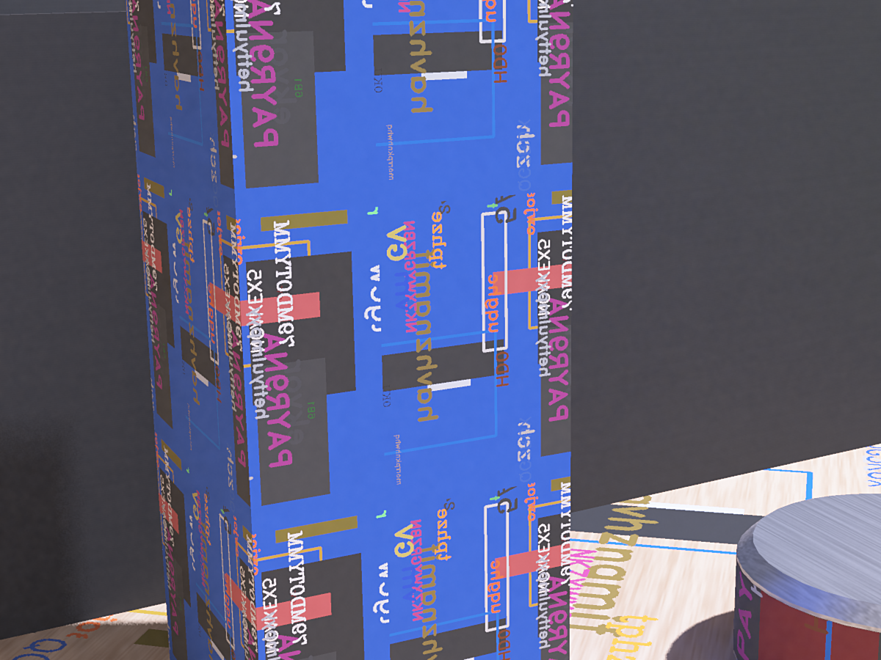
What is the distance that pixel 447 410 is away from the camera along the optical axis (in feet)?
1.008

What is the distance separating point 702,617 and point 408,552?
0.131 m

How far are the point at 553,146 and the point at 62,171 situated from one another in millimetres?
147

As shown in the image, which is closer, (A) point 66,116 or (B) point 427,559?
(B) point 427,559

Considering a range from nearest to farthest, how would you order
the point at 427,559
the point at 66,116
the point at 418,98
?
the point at 418,98 < the point at 427,559 < the point at 66,116

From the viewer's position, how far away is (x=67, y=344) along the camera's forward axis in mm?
393

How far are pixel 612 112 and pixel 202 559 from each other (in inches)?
8.31

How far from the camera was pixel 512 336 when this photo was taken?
31.0 centimetres

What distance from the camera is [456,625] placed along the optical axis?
320mm

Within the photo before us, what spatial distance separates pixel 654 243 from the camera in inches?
19.00

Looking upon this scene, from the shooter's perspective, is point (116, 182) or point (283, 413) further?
point (116, 182)

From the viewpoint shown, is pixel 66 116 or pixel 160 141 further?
pixel 66 116

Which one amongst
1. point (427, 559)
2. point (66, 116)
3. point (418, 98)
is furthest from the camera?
point (66, 116)

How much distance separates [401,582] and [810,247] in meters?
0.263

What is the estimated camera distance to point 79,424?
400mm

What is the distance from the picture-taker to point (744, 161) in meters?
0.494

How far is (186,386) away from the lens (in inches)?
12.89

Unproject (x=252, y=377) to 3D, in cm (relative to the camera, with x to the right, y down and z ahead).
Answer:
(-3.7, 0.9, 28.6)

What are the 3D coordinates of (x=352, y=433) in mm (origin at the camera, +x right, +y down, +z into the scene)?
(-18, 22, 299)

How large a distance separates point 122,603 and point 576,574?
0.444ft

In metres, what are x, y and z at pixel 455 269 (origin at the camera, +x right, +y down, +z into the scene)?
(0.003, -0.013, 0.301)

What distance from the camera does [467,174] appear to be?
11.72 inches

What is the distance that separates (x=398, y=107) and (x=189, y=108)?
0.148ft
